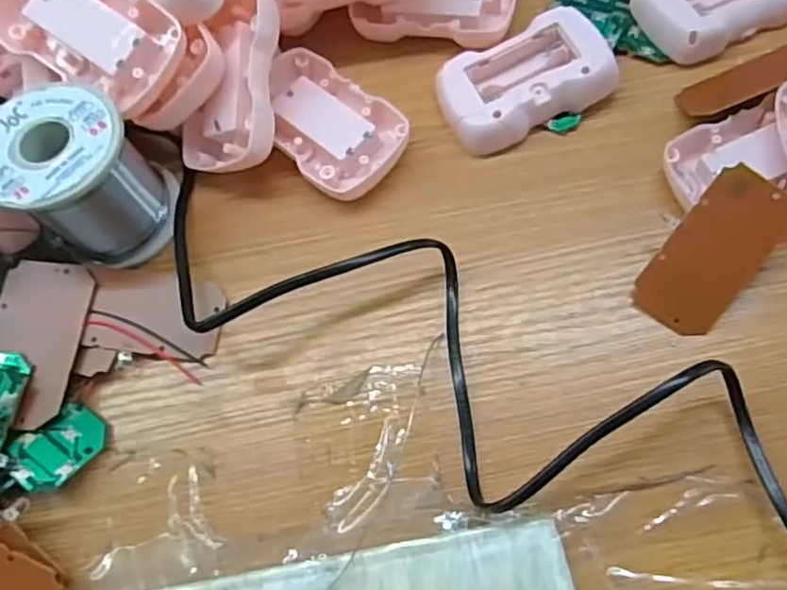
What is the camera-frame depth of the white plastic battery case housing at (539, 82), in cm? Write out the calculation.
Edge pixels: (445, 120), (605, 40)
True size parallel to the image plane ≈ 9.0 cm
Apparent size = sqrt((605 - 445)^2 + (120 - 40)^2) = 179 px
Focal length ≈ 680 px
Depth = focal length * true size / apparent size = 680 * 9.0 / 179 = 34.2 cm
